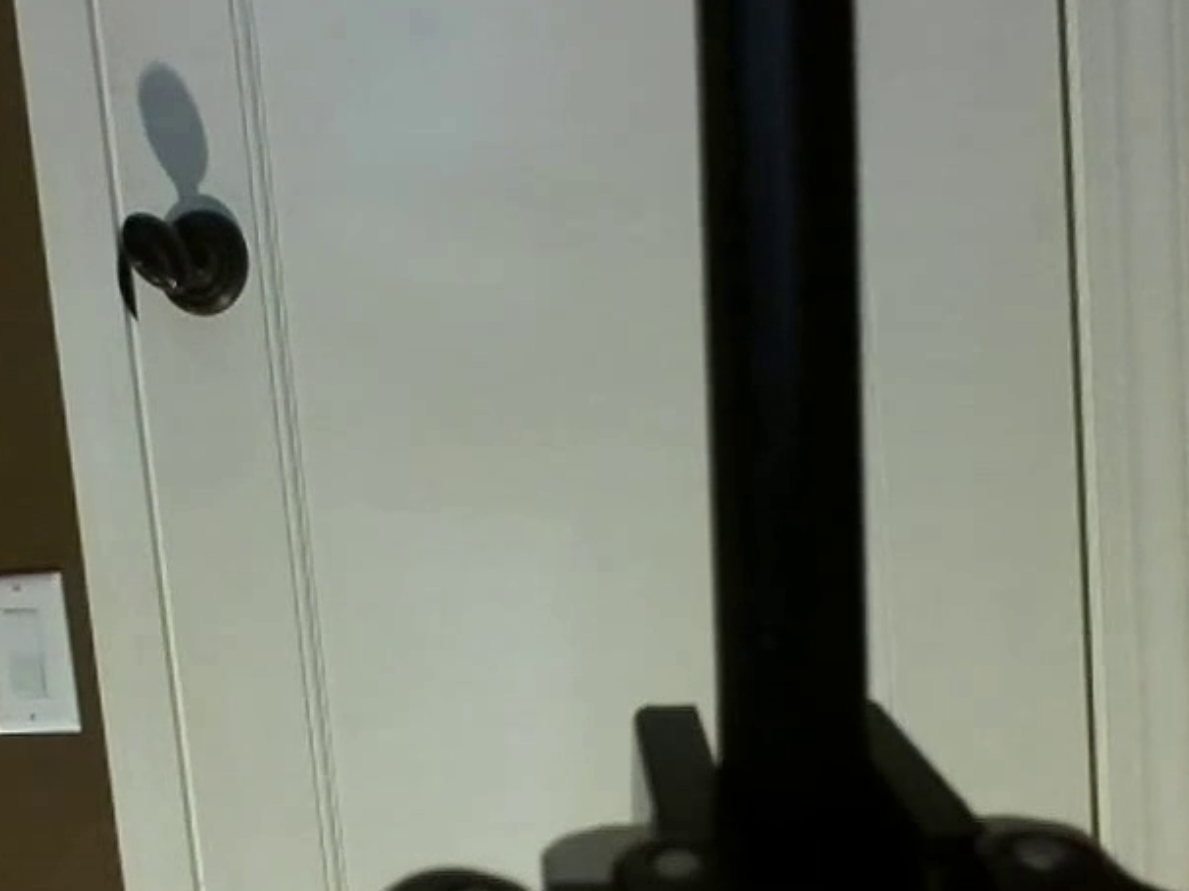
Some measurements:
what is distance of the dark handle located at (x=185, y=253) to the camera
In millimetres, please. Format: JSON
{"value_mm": 932}
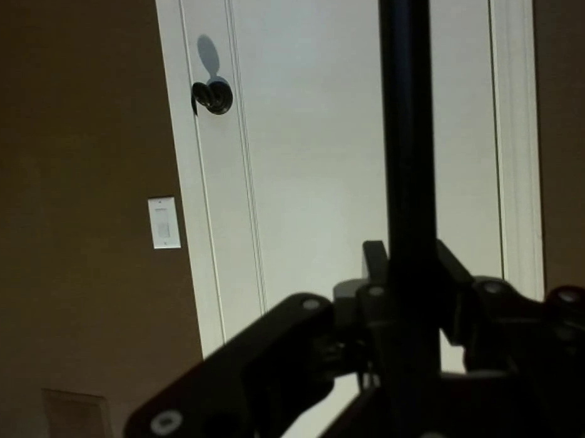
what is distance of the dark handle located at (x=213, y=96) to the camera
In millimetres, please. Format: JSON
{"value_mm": 935}
